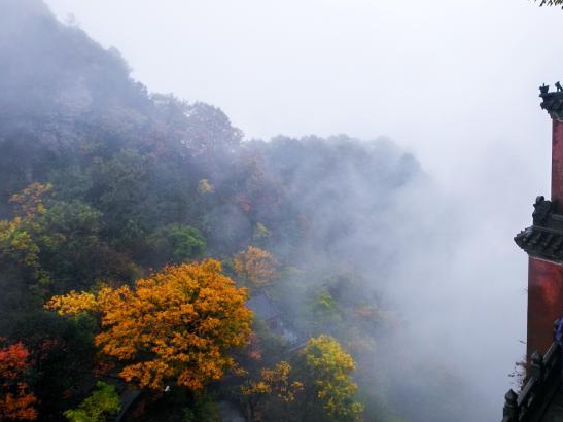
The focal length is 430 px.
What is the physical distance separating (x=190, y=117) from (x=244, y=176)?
22.7 feet

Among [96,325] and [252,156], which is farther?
[252,156]

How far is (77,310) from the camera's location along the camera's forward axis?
18407mm

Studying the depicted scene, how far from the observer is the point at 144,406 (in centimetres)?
1809

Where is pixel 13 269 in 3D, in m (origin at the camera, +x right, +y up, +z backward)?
(-11.40, -2.43, -21.42)

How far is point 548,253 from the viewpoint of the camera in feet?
30.2

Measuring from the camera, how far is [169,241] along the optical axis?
27941 mm

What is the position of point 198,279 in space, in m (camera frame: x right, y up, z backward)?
(-2.76, -2.35, -16.05)

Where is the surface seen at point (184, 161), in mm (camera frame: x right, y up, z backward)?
(-7344, 4096, -35881)

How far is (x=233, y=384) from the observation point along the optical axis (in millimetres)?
21938

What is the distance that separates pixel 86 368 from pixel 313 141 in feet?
137

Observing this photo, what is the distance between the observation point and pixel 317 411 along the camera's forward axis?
67.2 ft

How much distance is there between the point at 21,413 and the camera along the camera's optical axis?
14.6 meters

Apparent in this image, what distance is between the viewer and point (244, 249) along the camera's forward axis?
109ft

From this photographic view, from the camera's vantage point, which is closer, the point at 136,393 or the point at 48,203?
the point at 136,393

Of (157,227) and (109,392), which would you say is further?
(157,227)

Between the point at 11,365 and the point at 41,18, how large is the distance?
3324 cm

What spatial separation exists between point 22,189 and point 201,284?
20.0 meters

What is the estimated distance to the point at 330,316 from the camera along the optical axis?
2966 centimetres

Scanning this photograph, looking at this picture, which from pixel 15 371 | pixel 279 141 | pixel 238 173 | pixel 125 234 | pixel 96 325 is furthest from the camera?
pixel 279 141

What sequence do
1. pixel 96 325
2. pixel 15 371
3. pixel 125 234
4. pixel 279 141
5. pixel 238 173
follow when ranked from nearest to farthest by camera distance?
pixel 15 371, pixel 96 325, pixel 125 234, pixel 238 173, pixel 279 141

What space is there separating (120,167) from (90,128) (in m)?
5.60

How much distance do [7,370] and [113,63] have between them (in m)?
32.4
